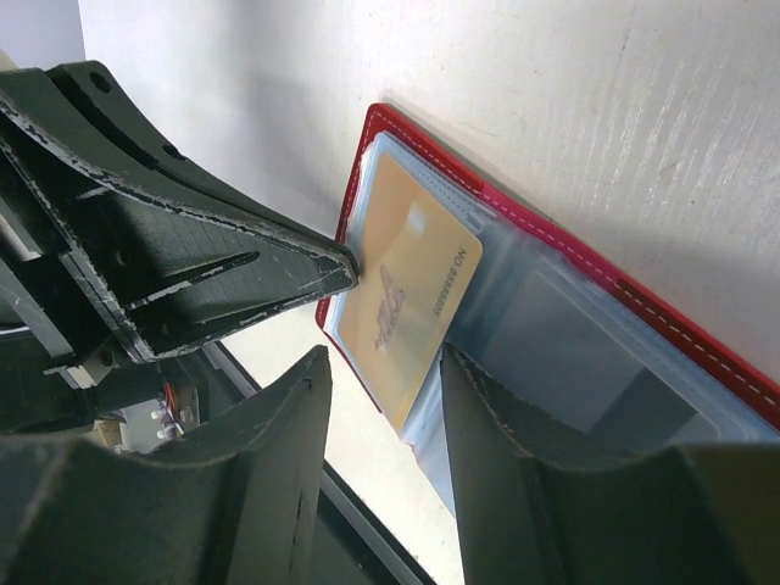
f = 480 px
Q1. Estimate how much forward motion is left before the fingertips draw level with the gold card. In millimetres, please. Number only.
A1. 31

Q2. Is the gold card right of the gripper or left of it?
A2. right

